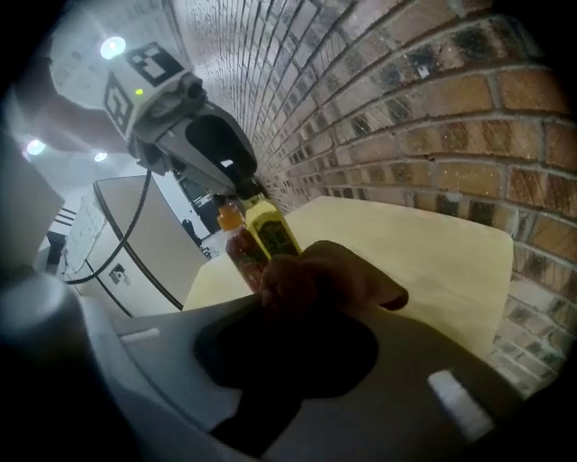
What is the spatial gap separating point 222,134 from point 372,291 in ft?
0.814

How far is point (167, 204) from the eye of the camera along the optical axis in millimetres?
1532

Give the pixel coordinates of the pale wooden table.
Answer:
(433, 244)

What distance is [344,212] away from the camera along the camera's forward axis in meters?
0.370

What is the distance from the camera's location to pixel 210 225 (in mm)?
4961

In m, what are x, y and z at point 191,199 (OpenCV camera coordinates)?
(-3.668, -1.002, 4.518)

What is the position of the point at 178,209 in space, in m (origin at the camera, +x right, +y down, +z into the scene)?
(-4.192, -0.627, 4.365)

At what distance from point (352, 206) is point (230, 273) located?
1.327 ft

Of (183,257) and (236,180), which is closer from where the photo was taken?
(236,180)

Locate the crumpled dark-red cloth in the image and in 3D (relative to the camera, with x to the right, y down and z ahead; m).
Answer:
(347, 272), at (0.049, 0.038, 0.105)

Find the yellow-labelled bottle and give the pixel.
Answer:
(273, 234)

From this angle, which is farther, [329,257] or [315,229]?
[315,229]

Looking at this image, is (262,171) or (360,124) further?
(262,171)

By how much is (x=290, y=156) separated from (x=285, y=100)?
27.3 cm

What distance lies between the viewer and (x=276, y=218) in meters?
0.164

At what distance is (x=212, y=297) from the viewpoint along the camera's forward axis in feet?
0.962

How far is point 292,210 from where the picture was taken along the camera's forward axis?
3.974 feet

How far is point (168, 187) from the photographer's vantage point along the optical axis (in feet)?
13.171

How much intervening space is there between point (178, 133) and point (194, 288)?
453 millimetres

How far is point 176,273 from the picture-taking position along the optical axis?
1.245m
